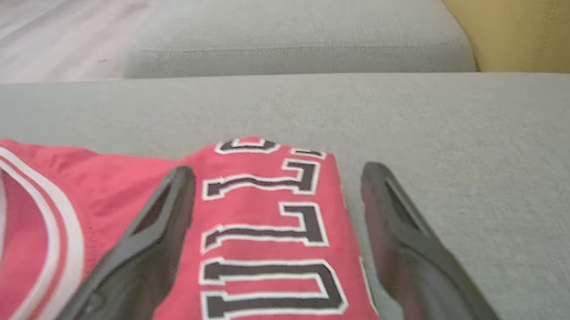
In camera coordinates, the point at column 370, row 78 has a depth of 42 centimeters.
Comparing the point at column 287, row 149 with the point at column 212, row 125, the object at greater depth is the point at column 212, row 125.
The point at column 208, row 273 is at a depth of 18 centimeters.
